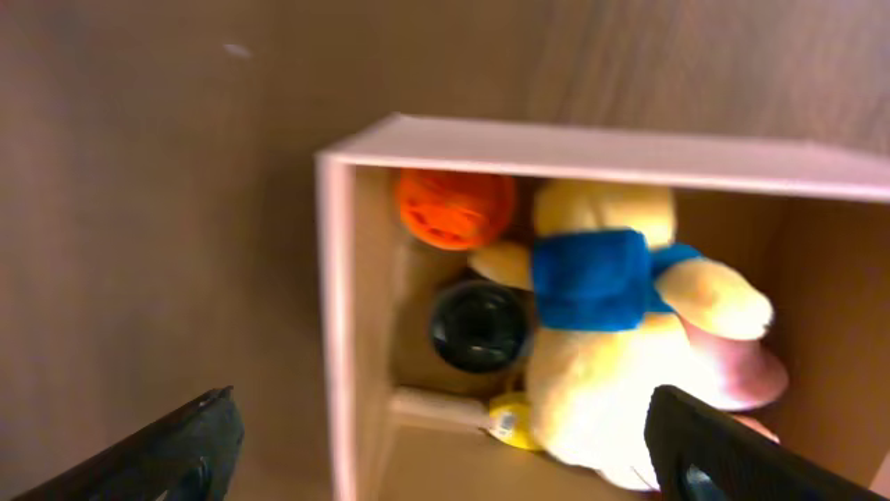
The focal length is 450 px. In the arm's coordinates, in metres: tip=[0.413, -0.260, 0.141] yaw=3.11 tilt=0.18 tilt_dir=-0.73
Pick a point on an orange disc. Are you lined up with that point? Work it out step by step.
Orange disc: pixel (455, 203)
Going straight down, the gripper lands at: (480, 249)
Error right in the image ≈ -0.011 m
Error up in the image ≈ 0.020 m
Image right, in the arm's axes = (cos(yaw), sin(yaw)) = (cos(3.11), sin(3.11)) = (-1.000, 0.032)
Image up, in the arm's axes = (-sin(yaw), cos(yaw)) = (-0.032, -1.000)
Move = error right * image right + error up * image up = -0.011 * (-1.000, 0.032) + 0.020 * (-0.032, -1.000) = (0.010, -0.020) m
Target = tip + move = (0.413, -0.260) + (0.010, -0.020) = (0.423, -0.280) m
Length of the move = sqrt(0.010^2 + (-0.020)^2) = 0.022 m
Lined up (within 0.02 m)? 0.022 >= 0.02, so no
